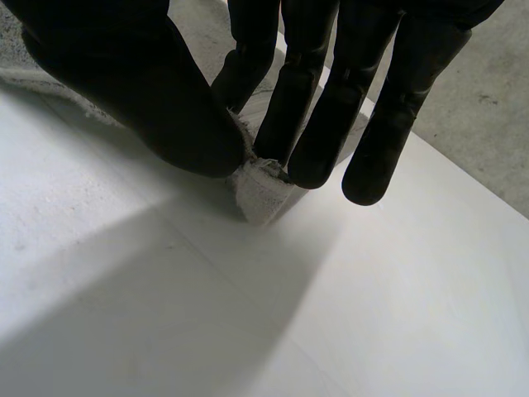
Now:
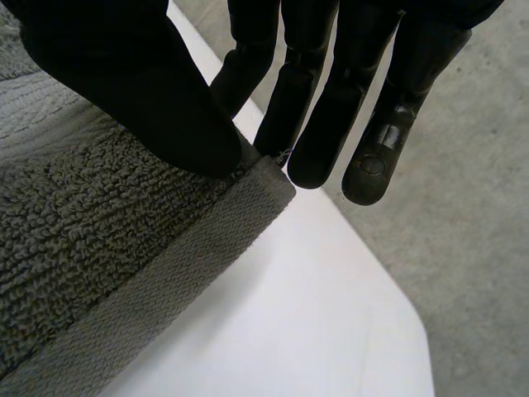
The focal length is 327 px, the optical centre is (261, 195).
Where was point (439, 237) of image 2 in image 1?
out of view
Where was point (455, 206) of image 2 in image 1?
out of view
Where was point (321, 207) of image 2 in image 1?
[423, 150]
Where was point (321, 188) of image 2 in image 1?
[417, 135]
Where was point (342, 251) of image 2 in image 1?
[454, 184]
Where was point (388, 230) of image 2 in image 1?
[495, 158]
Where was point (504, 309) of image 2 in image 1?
out of view
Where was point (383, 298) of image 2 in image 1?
[505, 219]
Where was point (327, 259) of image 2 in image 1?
[444, 190]
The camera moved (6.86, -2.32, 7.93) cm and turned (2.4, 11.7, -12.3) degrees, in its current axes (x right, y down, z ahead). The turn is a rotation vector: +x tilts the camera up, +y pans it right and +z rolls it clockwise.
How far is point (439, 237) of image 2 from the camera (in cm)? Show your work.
Same point in image 1: out of view, so can't triangulate
Depth by eye ≈ 50.9 cm
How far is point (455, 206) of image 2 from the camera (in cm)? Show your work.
Same point in image 1: out of view, so can't triangulate
Depth by eye ≈ 49.0 cm
